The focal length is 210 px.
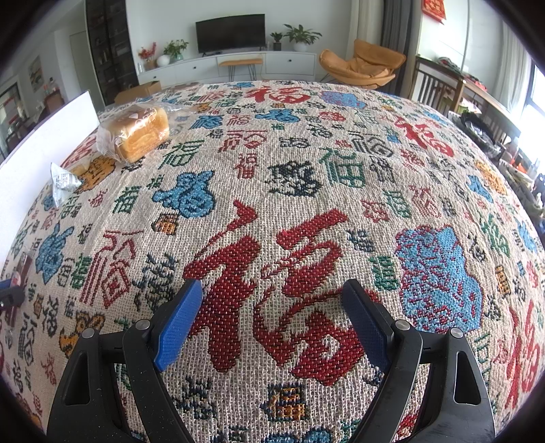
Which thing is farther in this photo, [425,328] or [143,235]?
[143,235]

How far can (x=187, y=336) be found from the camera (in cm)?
9.9

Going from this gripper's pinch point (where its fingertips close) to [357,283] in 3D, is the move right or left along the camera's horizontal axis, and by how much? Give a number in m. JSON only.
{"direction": "right", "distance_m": 0.045}

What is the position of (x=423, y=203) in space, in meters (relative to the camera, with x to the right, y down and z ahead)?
(0.147, -0.021, 0.161)

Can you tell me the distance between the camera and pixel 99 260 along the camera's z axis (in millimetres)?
127

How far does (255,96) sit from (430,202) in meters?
0.32

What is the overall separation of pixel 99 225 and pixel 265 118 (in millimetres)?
236

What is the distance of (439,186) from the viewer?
6.90 inches

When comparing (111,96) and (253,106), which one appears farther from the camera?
(111,96)

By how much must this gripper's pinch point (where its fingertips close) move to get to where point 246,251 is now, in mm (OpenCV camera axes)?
(-16, -20, 5)

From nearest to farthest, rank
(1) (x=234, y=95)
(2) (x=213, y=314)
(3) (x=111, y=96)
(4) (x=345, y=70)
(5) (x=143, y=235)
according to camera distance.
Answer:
1. (2) (x=213, y=314)
2. (5) (x=143, y=235)
3. (1) (x=234, y=95)
4. (4) (x=345, y=70)
5. (3) (x=111, y=96)

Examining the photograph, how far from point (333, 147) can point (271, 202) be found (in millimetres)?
111

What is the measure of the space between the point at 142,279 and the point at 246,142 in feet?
0.56

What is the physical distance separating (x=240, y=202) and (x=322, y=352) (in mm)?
119

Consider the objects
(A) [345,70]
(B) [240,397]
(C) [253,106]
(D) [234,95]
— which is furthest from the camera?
(A) [345,70]

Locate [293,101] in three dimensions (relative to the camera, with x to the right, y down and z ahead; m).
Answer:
(0.040, -0.209, 0.308)

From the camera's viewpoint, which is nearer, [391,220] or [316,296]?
[316,296]

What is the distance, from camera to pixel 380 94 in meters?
0.39

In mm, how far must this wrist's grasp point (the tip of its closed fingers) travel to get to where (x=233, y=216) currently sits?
56

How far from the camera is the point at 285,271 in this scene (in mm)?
126

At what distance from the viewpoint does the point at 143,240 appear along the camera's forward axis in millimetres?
138

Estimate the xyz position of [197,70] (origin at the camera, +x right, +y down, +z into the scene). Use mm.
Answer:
(-914, -1950, 2001)

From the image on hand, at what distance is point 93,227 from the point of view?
147mm

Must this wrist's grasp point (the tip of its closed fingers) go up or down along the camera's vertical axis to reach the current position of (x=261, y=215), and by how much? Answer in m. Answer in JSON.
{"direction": "up", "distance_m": 0.044}

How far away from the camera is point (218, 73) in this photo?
2.04m

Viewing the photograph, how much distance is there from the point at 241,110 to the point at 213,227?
0.22m

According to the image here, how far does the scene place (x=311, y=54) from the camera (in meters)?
1.84
